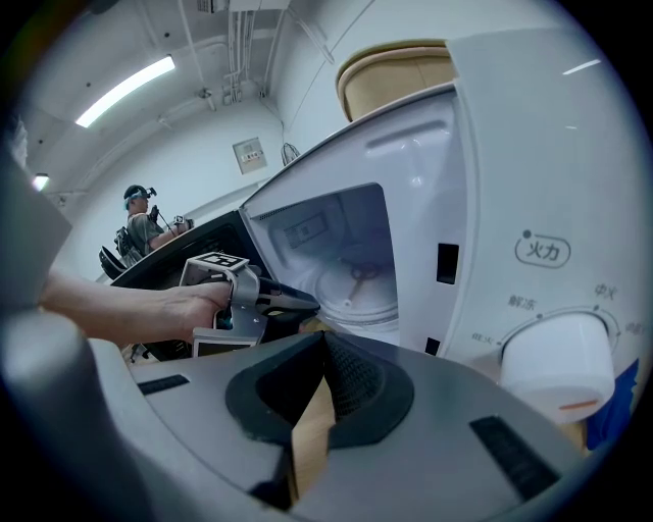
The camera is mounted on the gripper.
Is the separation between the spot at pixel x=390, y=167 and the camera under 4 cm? No.
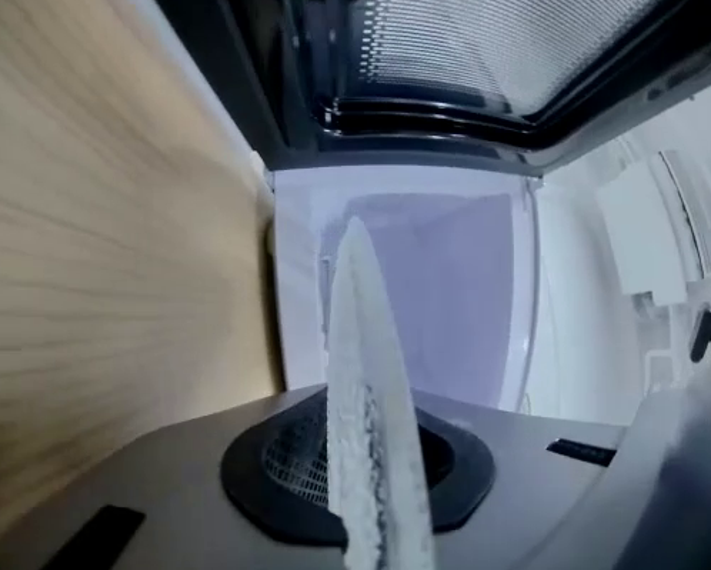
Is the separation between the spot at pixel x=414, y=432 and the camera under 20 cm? Yes.
